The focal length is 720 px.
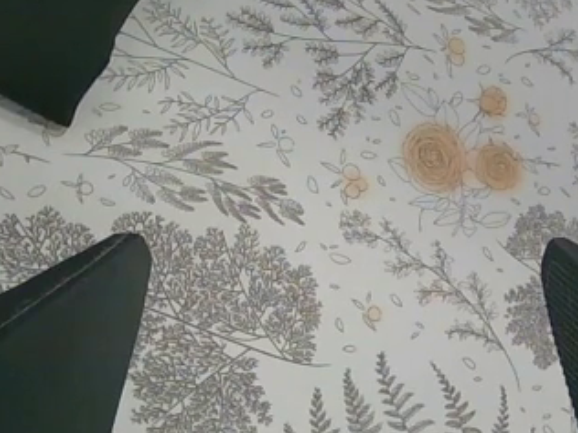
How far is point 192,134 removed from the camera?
1.124 ft

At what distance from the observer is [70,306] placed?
0.378 feet

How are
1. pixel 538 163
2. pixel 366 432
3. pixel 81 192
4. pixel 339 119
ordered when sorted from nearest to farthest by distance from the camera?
pixel 81 192 → pixel 366 432 → pixel 339 119 → pixel 538 163

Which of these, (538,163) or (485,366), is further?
(538,163)

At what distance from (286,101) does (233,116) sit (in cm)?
2.9

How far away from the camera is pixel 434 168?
15.08 inches

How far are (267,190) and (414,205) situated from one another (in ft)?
0.263

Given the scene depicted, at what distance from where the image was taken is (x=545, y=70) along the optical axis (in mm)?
423

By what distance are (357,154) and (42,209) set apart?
0.503 feet

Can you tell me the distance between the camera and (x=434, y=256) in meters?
0.372

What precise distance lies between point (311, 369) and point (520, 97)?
0.666ft

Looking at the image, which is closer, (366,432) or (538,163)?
(366,432)

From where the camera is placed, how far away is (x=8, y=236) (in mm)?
308

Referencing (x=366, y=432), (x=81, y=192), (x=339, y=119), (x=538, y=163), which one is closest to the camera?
(x=81, y=192)

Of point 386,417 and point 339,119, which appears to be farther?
point 339,119

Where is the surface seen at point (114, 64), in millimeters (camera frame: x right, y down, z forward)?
(-81, -71, 336)

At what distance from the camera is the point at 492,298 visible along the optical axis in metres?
0.379

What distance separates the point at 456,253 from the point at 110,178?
179mm

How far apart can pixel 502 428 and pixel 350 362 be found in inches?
3.58

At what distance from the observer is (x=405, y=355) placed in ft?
1.169

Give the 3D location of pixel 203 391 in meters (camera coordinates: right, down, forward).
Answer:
(-0.036, 0.076, 0.322)

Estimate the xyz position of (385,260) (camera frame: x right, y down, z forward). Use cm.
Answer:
(4.9, 2.2, 36.2)

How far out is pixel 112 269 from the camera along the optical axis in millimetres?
135
